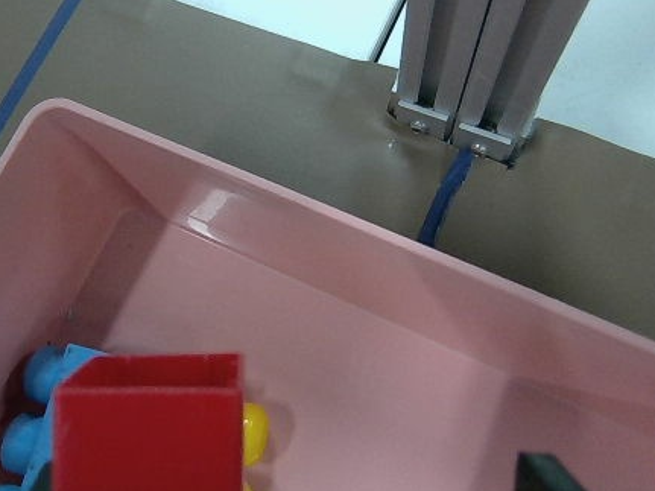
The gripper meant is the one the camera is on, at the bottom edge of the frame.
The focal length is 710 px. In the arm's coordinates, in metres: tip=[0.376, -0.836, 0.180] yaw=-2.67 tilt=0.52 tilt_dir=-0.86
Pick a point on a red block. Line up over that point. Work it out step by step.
Red block: pixel (146, 426)
Going straight down, the gripper lands at: (327, 489)
Error right in the picture ~ -0.021 m
Error up in the picture ~ 0.006 m
Picture right, in the arm's axes = (cos(yaw), sin(yaw)) = (cos(-2.67), sin(-2.67)) = (-0.891, -0.454)
Picture up, in the arm's axes = (-sin(yaw), cos(yaw)) = (0.454, -0.891)
Move = error right * picture right + error up * picture up = -0.021 * (-0.891, -0.454) + 0.006 * (0.454, -0.891) = (0.021, 0.004) m
New position = tip + move = (0.376, -0.836) + (0.021, 0.004) = (0.397, -0.832) m
Distance to move = sqrt(0.021**2 + 0.004**2) = 0.021 m
Lined up before the move (within 0.02 m)? 0.021 >= 0.02, so no
